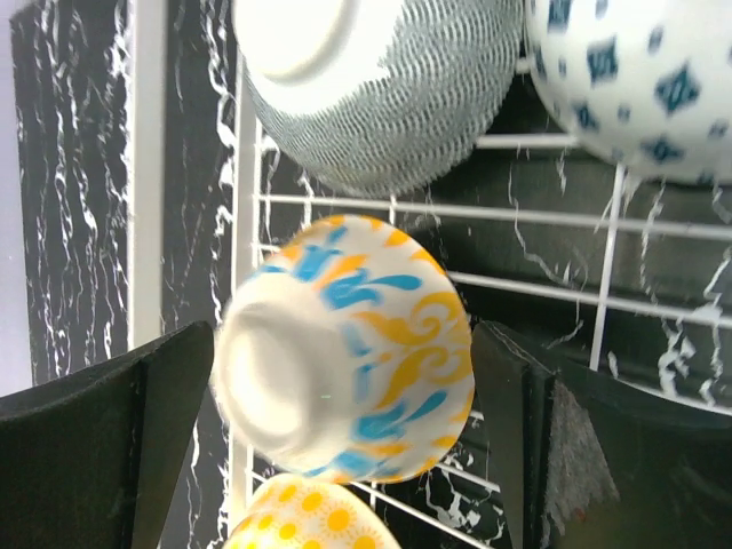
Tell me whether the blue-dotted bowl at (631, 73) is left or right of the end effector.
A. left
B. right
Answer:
B. right
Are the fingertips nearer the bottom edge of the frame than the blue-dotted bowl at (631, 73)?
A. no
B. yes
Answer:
B. yes
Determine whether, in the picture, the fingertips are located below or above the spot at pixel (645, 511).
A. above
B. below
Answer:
A. above
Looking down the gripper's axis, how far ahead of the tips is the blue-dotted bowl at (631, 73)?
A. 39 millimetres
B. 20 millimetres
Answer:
B. 20 millimetres
